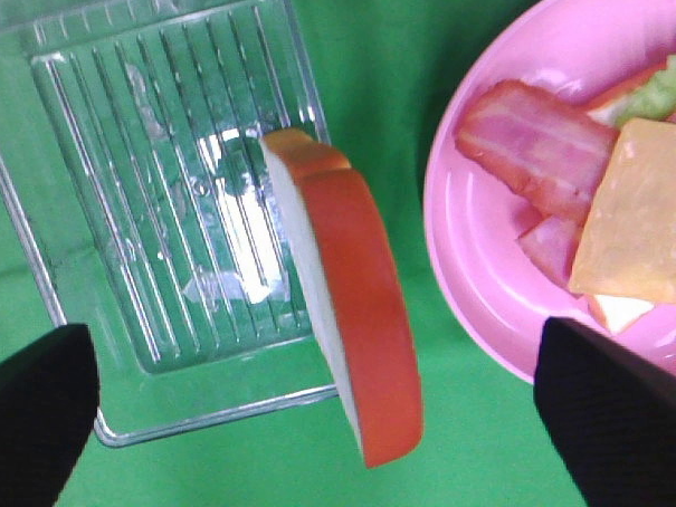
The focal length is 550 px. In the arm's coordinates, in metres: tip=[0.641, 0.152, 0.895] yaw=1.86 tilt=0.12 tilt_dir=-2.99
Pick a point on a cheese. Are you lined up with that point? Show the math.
Cheese: at (625, 258)
Spot straight below the gripper: (311, 293)
Gap right in the picture ≈ 0.145 m
Gap up in the picture ≈ -0.017 m, ignoring height (the point only appears above the landing spot because of the viewpoint)
Picture right, in the arm's axes = (cos(yaw), sin(yaw)) = (cos(1.86), sin(1.86)) = (-0.285, 0.958)
Picture up, in the arm's axes = (-sin(yaw), cos(yaw)) = (-0.958, -0.285)
Move = gap right · picture right + gap up · picture up = 0.145 · (-0.285, 0.958) + (-0.017) · (-0.958, -0.285) = (-0.025, 0.144) m
Target = tip + move = (0.641, 0.152) + (-0.025, 0.144) = (0.616, 0.296) m
Distance to move = √((-0.025)² + 0.144²) = 0.146 m
Lined up (within 0.02 m)? 0.146 ≥ 0.02, so no
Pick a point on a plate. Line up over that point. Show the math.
Plate: at (602, 27)
Spot straight below the gripper: (311, 293)
Gap right in the picture ≈ 0.134 m
Gap up in the picture ≈ 0.084 m
Picture right, in the arm's axes = (cos(yaw), sin(yaw)) = (cos(1.86), sin(1.86)) = (-0.285, 0.958)
Picture up, in the arm's axes = (-sin(yaw), cos(yaw)) = (-0.958, -0.285)
Move = gap right · picture right + gap up · picture up = 0.134 · (-0.285, 0.958) + 0.084 · (-0.958, -0.285) = (-0.119, 0.104) m
Target = tip + move = (0.641, 0.152) + (-0.119, 0.104) = (0.522, 0.256) m
Distance to move = √((-0.119)² + 0.104²) = 0.158 m
Lined up before the move (within 0.02 m)? 0.158 ≥ 0.02, so no
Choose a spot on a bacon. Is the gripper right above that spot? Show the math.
Bacon: at (527, 137)
Spot straight below the gripper: (311, 293)
Gap right in the picture ≈ 0.098 m
Gap up in the picture ≈ 0.035 m
Picture right, in the arm's axes = (cos(yaw), sin(yaw)) = (cos(1.86), sin(1.86)) = (-0.285, 0.958)
Picture up, in the arm's axes = (-sin(yaw), cos(yaw)) = (-0.958, -0.285)
Move = gap right · picture right + gap up · picture up = 0.098 · (-0.285, 0.958) + 0.035 · (-0.958, -0.285) = (-0.061, 0.084) m
Target = tip + move = (0.641, 0.152) + (-0.061, 0.084) = (0.580, 0.236) m
Distance to move = √((-0.061)² + 0.084²) = 0.104 m
Lined up (within 0.02 m)? 0.104 ≥ 0.02, so no
